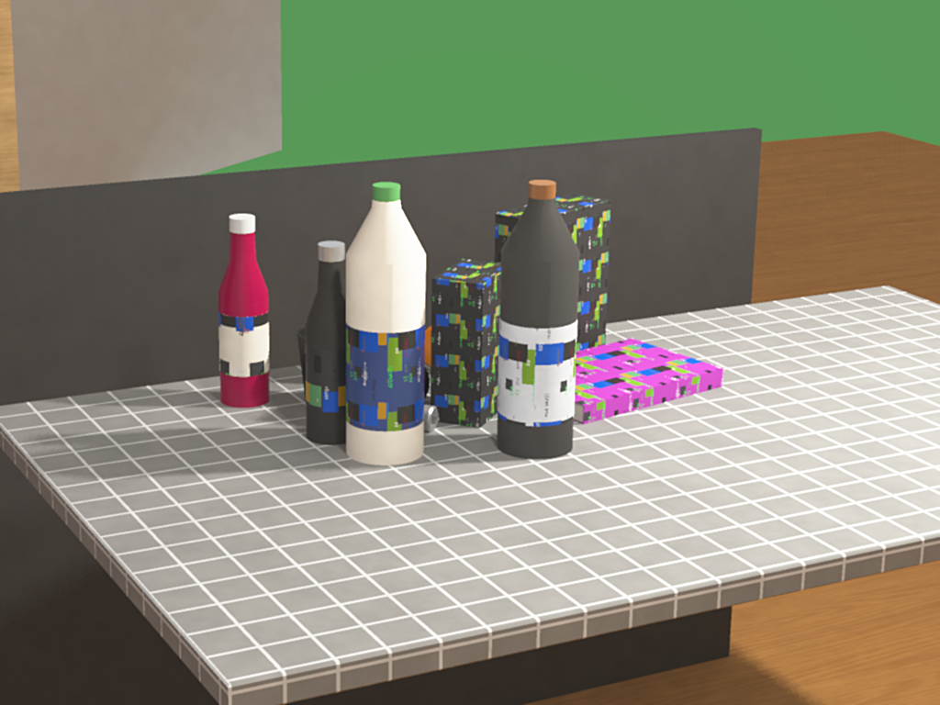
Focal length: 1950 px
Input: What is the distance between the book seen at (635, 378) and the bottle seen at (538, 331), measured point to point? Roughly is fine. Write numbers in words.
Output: one foot
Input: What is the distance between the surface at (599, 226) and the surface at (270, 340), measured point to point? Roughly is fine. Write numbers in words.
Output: two feet
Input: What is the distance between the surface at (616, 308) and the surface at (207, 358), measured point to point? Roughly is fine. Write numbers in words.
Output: two feet
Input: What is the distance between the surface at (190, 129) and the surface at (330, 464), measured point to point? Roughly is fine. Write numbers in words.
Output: seventeen feet
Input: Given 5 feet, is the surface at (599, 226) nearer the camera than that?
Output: nope
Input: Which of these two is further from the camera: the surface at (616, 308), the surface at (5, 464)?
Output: the surface at (616, 308)
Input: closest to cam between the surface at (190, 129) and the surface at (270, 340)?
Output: the surface at (270, 340)
